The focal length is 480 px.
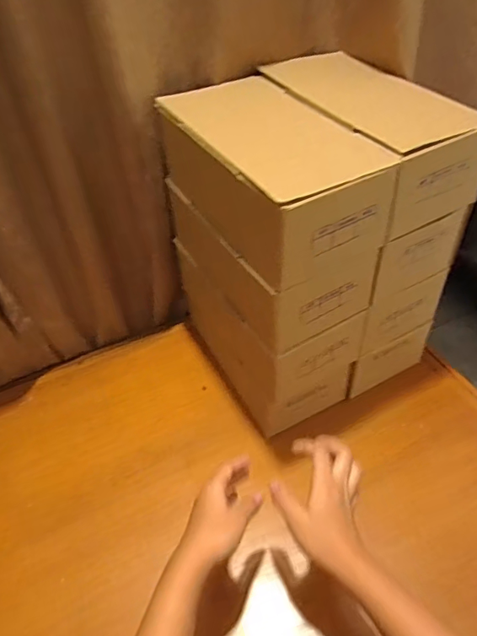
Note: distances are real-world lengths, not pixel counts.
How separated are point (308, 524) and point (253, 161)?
358 mm

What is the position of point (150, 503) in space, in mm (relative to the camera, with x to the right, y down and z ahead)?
(-118, 248, 638)

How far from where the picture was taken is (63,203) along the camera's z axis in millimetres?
616

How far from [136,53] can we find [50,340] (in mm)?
451

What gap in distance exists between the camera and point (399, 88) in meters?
0.55

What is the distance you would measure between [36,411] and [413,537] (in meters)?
0.56

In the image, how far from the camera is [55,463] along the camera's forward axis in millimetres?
669

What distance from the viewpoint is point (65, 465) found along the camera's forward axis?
667 mm

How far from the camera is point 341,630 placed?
56.1cm

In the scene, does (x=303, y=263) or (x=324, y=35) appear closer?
(x=303, y=263)

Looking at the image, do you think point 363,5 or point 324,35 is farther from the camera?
point 324,35

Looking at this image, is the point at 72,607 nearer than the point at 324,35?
Yes

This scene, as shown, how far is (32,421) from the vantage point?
719mm

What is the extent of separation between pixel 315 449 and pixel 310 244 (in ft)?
0.71

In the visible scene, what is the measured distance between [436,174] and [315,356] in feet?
0.79

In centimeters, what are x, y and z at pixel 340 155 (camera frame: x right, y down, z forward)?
(9.9, -15.8, 46.4)

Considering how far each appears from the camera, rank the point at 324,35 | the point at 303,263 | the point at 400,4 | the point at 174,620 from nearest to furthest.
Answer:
the point at 174,620
the point at 303,263
the point at 400,4
the point at 324,35

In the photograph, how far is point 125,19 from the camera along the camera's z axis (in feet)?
1.60

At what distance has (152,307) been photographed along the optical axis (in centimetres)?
81.9

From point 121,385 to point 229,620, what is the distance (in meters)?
0.36

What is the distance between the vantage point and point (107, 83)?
511 millimetres

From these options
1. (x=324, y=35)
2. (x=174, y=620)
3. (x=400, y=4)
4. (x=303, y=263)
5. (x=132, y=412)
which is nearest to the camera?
(x=174, y=620)

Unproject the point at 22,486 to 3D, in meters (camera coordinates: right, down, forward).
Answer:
(-0.296, 0.230, 0.652)
